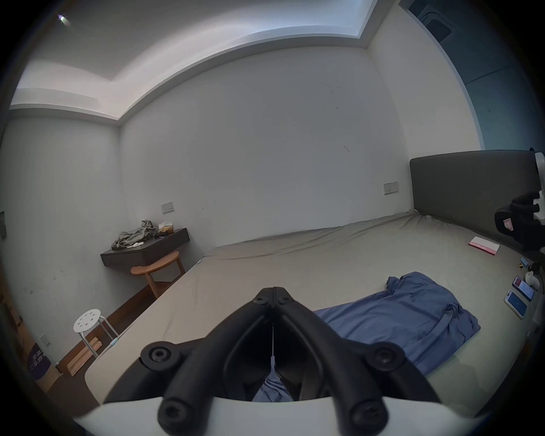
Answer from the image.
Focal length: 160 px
In the real scene, the wall shelf near (144, 254) and the surface at (180, 108) are separated by 1.44 meters, point to point.
In the real scene, the surface at (308, 212) and the surface at (168, 231) are separated by 1.29 meters, point to point.
In the real scene, the surface at (348, 142) and the surface at (195, 97) are separated by 1.54 meters, point to point.
In the real scene, the surface at (222, 142) and the surface at (232, 236) are separated by 0.85 meters, point to point.
Judging by eye, the wall shelf near (144, 254) is 0.93 meters from the camera.
The camera sees the surface at (232, 236) at a depth of 1.46 meters.
From the viewpoint of this photo, the surface at (222, 142) is 1.28 meters away.
The depth of the surface at (180, 108) is 1.23 meters.
